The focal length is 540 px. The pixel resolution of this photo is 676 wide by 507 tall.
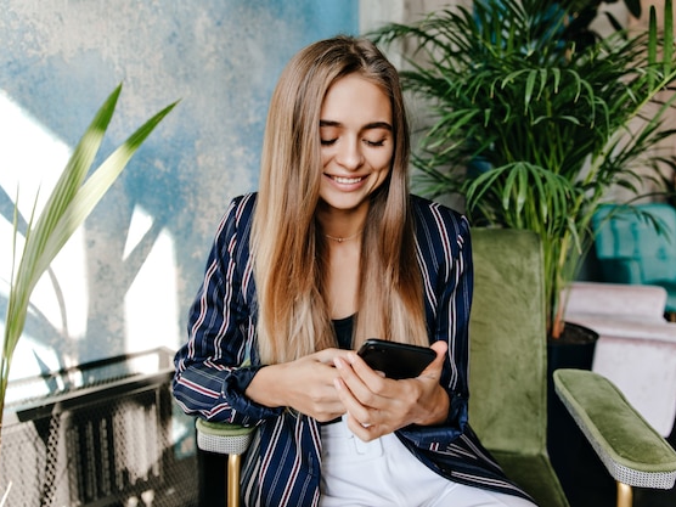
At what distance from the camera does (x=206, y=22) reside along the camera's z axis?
169 centimetres

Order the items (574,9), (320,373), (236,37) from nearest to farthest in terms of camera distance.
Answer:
(320,373) → (236,37) → (574,9)

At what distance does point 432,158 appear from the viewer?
2.11 m

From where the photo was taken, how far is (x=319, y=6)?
6.51ft

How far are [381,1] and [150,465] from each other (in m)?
1.82

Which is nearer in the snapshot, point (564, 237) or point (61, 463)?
point (61, 463)

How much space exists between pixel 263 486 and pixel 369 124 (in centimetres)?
70

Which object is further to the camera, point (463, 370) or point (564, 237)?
point (564, 237)

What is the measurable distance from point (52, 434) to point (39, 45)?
0.98 m

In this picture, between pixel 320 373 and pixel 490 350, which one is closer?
pixel 320 373

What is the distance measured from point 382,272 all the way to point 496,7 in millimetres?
1210

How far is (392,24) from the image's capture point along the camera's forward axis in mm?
1902

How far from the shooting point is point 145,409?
1477 mm

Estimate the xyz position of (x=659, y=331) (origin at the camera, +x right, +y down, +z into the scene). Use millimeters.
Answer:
(1349, 327, 2293)

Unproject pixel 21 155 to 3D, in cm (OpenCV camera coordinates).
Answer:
(-82, -25, 139)

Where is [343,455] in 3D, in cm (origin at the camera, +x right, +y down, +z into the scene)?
(1, 38, 101)

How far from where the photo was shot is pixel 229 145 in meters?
1.81

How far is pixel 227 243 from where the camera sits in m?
1.11

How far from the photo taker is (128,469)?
1.46 m

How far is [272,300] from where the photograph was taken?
105 centimetres

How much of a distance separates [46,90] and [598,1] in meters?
2.02

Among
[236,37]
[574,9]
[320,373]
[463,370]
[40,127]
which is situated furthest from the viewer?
[574,9]

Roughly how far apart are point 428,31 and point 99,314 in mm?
1720
